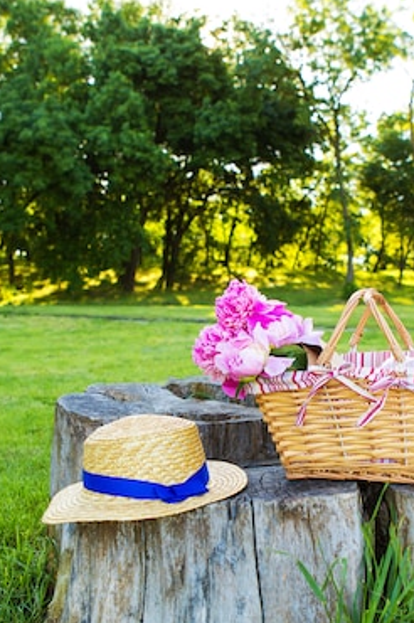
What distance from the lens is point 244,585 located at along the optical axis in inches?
85.6

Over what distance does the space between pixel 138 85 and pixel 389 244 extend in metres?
20.5

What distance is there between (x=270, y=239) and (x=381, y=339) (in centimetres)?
1876

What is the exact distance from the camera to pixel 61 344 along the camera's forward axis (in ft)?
38.6

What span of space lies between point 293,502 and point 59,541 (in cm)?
136

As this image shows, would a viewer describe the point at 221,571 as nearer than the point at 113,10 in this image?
Yes

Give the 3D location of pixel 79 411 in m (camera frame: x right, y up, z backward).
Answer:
(-0.55, -0.44, -3.32)

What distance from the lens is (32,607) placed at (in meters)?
2.90

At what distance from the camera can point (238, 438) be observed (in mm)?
3144

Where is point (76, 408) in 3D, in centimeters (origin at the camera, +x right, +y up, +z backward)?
(-58, -43, -340)

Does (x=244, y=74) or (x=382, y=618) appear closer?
(x=382, y=618)

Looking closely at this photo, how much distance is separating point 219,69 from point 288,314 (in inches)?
1036

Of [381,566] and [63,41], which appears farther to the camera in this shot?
[63,41]

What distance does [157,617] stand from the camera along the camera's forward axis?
2.18m

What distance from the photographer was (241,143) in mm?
26952

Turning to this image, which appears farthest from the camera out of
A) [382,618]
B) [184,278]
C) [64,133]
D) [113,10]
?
[184,278]

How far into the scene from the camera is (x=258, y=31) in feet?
92.0

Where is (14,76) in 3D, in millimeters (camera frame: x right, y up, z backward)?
(-6209, 7577, -25279)

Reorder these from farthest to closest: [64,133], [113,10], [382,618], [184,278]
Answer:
[184,278], [113,10], [64,133], [382,618]

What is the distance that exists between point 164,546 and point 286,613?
1.34ft

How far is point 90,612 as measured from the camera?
2.23 meters

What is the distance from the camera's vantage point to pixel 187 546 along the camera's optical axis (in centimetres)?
221

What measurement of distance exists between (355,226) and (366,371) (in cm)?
3825
